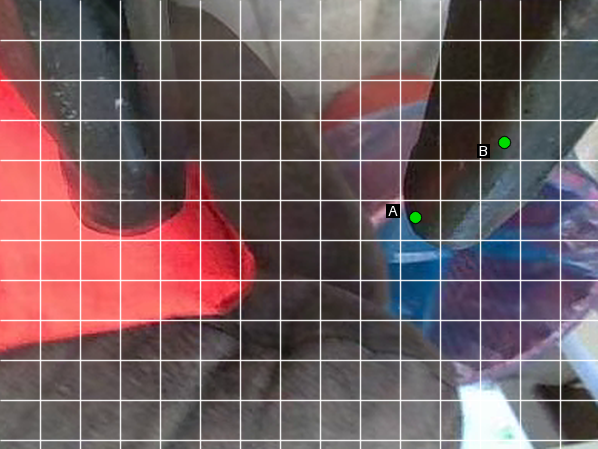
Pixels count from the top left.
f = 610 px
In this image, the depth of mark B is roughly three inches.
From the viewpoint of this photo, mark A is four inches away.
